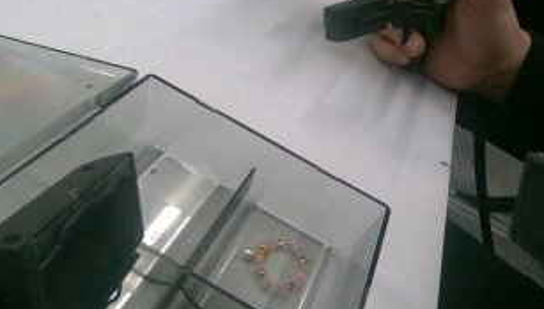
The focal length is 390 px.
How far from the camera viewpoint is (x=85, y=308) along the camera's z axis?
6.8 cm

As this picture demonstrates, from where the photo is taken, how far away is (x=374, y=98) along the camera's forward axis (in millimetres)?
300

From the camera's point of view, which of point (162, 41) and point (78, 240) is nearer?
point (78, 240)

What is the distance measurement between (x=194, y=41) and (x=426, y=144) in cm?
18.5

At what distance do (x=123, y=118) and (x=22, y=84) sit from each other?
0.258 ft

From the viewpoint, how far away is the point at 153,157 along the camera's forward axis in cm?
20.1

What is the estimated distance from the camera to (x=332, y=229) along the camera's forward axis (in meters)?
0.18

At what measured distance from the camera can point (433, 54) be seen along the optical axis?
1.060 ft

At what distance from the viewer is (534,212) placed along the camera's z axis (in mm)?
81

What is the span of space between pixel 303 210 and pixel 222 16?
19.7 cm

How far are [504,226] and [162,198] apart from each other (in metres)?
1.41

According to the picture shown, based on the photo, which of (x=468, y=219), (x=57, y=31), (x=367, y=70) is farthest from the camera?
(x=468, y=219)

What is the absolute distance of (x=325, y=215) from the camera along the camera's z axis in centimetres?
18.1

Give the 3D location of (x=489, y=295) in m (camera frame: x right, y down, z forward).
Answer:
(0.181, 0.117, 0.309)

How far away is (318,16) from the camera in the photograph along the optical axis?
14.42 inches

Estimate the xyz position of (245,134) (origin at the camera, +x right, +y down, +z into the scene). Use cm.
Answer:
(-1.2, -0.9, 17.0)

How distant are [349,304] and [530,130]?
275mm

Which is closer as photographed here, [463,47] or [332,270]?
[332,270]

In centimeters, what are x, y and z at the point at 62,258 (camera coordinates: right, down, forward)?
(-3.3, 1.7, 6.2)

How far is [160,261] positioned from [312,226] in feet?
0.24

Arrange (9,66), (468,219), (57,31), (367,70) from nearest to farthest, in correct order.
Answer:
(9,66) < (57,31) < (367,70) < (468,219)

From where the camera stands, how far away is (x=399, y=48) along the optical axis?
315 millimetres
